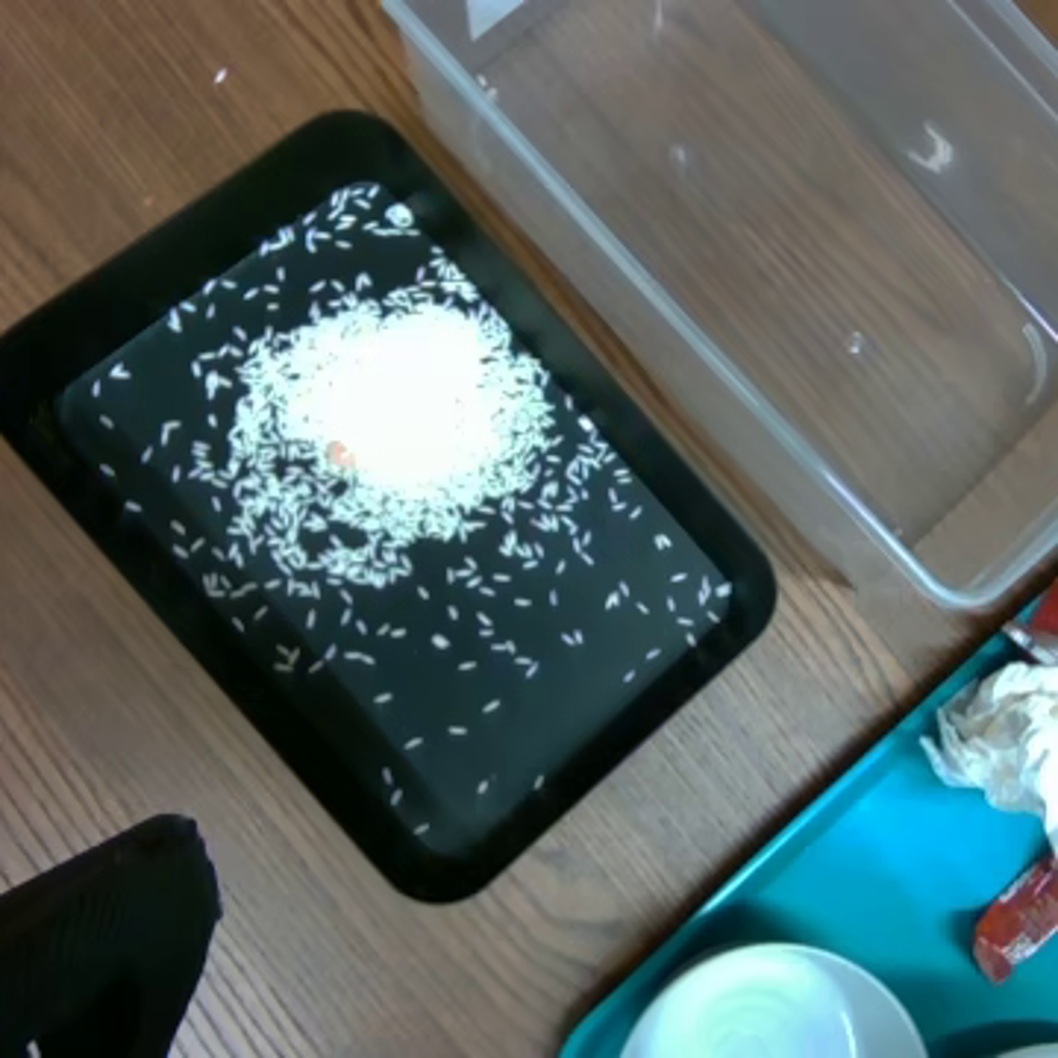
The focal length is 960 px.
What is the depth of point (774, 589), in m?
0.40
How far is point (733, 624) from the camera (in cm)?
41.3
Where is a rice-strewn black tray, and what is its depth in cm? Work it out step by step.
Position in the image: (451, 680)
Edges: (195, 652), (566, 330)
Size in the image = √((566 − 195)² + (652 − 330)²) = 491 px
Actual size ≈ 19.9 cm
Distance = focal length × actual size / size in the image = 960 × 19.9 / 491 = 38.9 cm
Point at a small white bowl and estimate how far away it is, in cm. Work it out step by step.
Position in the image: (771, 1000)
Edges: (656, 1000), (897, 1000)
Size in the image = 897 − 656 = 241 px
Actual size ≈ 10.2 cm
Distance = focal length × actual size / size in the image = 960 × 10.2 / 241 = 40.6 cm
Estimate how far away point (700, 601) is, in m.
0.41
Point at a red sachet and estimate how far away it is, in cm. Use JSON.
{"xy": [1053, 891], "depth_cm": 40.1}
